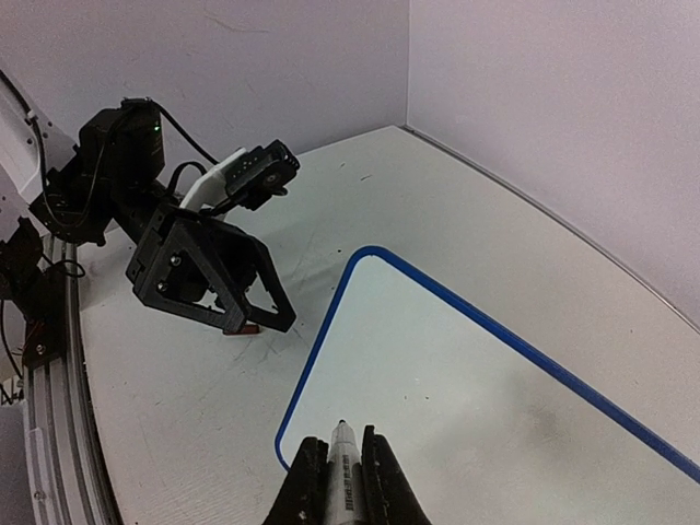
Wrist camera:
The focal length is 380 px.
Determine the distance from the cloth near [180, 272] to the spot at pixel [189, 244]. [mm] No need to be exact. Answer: cloth not found
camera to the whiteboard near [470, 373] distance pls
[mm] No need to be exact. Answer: 185 mm
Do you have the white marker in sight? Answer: yep
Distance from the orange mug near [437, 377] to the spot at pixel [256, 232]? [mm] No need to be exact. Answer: not in frame
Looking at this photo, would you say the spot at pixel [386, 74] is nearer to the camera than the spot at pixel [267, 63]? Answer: nope
